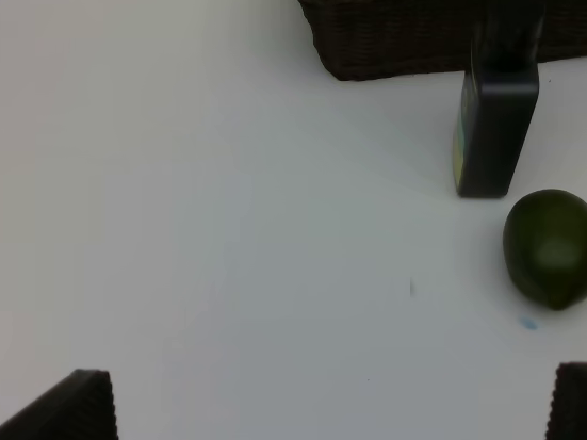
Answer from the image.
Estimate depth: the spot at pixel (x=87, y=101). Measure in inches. 20.5 in.
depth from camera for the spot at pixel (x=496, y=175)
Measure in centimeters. 42.1 cm.
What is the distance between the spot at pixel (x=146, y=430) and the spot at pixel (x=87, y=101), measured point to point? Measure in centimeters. 27.5 cm.
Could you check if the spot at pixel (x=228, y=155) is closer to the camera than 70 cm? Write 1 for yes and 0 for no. 1
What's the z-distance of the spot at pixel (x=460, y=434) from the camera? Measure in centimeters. 35.1 cm.
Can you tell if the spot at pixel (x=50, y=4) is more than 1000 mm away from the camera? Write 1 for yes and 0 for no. 0
